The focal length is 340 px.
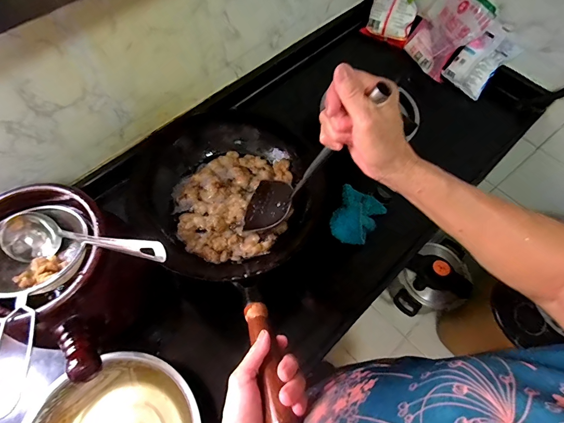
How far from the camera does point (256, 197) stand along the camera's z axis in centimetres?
62.2

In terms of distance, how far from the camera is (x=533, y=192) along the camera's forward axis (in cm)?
108.6

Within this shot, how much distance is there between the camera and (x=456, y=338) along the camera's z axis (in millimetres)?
1378

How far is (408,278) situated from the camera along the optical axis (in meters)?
1.31

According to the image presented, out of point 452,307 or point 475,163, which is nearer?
point 475,163

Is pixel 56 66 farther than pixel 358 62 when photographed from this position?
No

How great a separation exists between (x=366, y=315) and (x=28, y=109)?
1.36 meters

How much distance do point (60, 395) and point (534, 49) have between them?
1.22 meters

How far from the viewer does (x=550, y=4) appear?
76.6 centimetres

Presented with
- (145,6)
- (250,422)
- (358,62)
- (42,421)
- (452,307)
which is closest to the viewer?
(250,422)

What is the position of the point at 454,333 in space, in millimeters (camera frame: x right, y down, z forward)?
(702, 494, 1377)

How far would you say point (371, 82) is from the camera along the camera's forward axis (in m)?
0.33

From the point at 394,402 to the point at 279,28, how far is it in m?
0.83

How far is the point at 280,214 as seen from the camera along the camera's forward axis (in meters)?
0.57

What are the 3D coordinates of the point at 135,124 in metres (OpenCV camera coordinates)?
(-0.291, -0.174, 0.690)

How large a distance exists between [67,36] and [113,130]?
0.18 m

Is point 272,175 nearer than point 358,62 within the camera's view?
Yes

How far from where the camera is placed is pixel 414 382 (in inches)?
10.44

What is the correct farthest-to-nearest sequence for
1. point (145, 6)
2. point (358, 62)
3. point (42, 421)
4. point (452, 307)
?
point (452, 307) → point (358, 62) → point (145, 6) → point (42, 421)

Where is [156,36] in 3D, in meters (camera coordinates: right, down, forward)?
(-0.218, -0.306, 0.604)

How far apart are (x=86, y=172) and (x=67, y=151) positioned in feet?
0.20

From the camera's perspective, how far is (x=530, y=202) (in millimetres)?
1116

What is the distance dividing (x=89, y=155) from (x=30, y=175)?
0.10 metres
